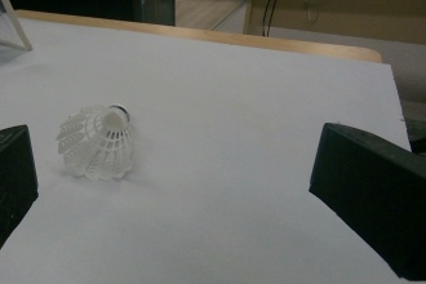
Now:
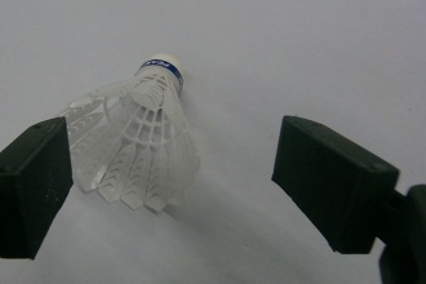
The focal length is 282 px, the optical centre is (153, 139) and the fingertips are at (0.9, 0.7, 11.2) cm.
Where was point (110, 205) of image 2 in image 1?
[92, 182]
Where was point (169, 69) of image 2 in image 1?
[121, 111]
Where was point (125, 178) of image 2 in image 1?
[101, 168]
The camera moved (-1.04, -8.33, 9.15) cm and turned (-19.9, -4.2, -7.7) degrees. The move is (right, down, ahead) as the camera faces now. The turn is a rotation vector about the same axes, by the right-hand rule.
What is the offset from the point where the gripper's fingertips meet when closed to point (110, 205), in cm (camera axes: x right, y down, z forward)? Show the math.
Same point in image 1: (92, 182)
Lens distortion: small
With the camera's turn undone = (92, 182) rotated by (19.9, 4.2, 7.7) degrees = (114, 76)
Disparity in y = 76 - 205 = -129 px
Pixels from centre = 76 - 139 = -63 px
Depth = (focal length * move down - pixels from centre * move ahead) / disparity = (282 * (-8.33) - (-63) * 9.15) / (-129) = (-2349.06 - (-576.45)) / (-129) = -1772.61 / (-129) = 13.7 cm
Right of the camera = (x - centre x) * depth / focal length = (110 - 153) * 13.7 / 282 = -2.1 cm
Down from the camera = (y - centre y) * depth / focal length = (205 - 139) * 13.7 / 282 = 3.2 cm
Offset = (right, down, depth) - fingertips = (-2.1, 3.2, 13.7) - (0.9, 0.7, 11.2) = (-3.0, 2.5, 2.5) cm
Would the fingertips close on that exact spot? no
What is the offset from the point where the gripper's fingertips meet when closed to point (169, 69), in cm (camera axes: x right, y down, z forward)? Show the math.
Same point in image 1: (121, 111)
Lens distortion: small
With the camera's turn undone = (121, 111) rotated by (19.9, 4.2, 7.7) degrees = (151, 2)
Disparity in y = 2 - 69 = -67 px
Pixels from centre = 2 - 139 = -137 px
Depth = (focal length * move down - pixels from centre * move ahead) / disparity = (282 * (-8.33) - (-137) * 9.15) / (-67) = (-2349.06 - (-1253.55)) / (-67) = -1095.51 / (-67) = 16.4 cm
Right of the camera = (x - centre x) * depth / focal length = (169 - 153) * 16.4 / 282 = 0.9 cm
Down from the camera = (y - centre y) * depth / focal length = (69 - 139) * 16.4 / 282 = -4.1 cm
Offset = (right, down, depth) - fingertips = (0.9, -4.1, 16.4) - (0.9, 0.7, 11.2) = (0.0, -4.8, 5.2) cm
Would the fingertips close on that exact spot? no
